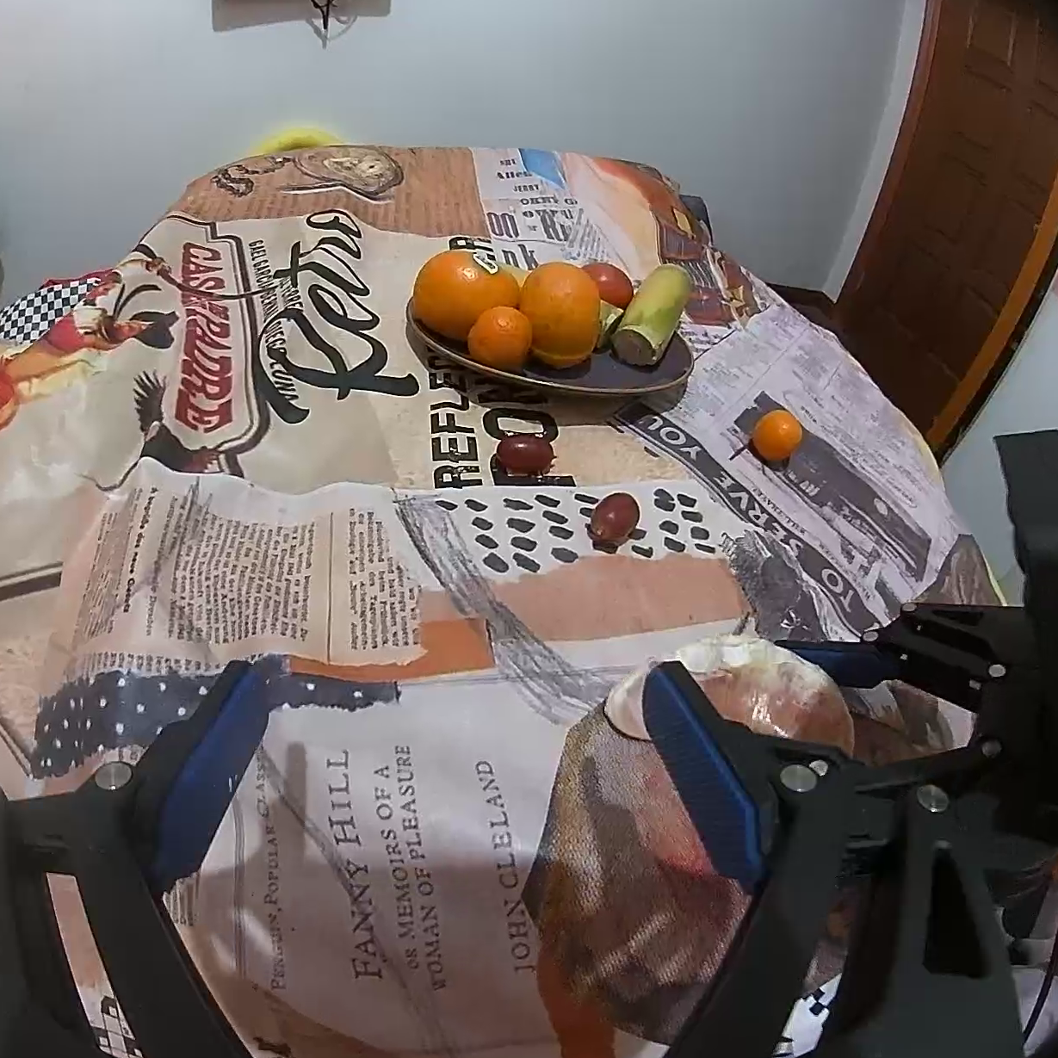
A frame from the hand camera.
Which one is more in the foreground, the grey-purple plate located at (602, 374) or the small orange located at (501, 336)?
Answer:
The small orange
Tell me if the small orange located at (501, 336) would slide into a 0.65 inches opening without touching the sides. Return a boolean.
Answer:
False
